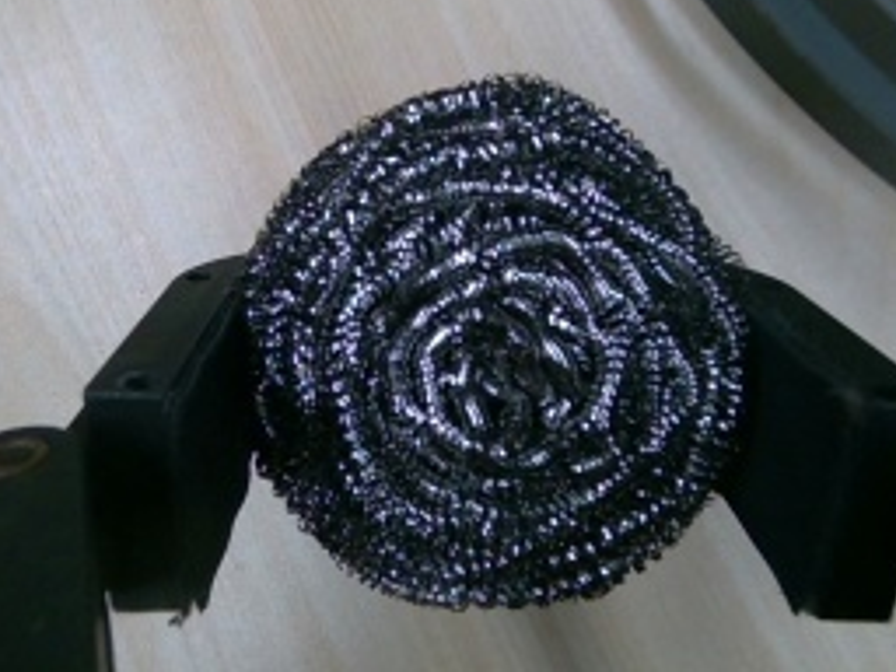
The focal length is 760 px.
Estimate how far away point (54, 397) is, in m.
0.166
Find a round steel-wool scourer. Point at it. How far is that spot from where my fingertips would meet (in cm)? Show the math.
Where the fingertips would meet: pixel (457, 295), depth ≈ 11.2 cm
Round steel-wool scourer: pixel (498, 320), depth ≈ 6.8 cm
Ahead = object depth - fingertip depth = 6.8 - 11.2 = -4.4 cm
Right of the fingertips ≈ 0.0 cm
Down from the fingertips ≈ 0.0 cm
Straight-line distance = √(ahead² + right² + down²) = √((-4.4)² + 0.0² + 0.0²) = 4.4 cm
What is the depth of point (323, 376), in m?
0.072
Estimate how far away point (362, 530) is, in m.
0.072
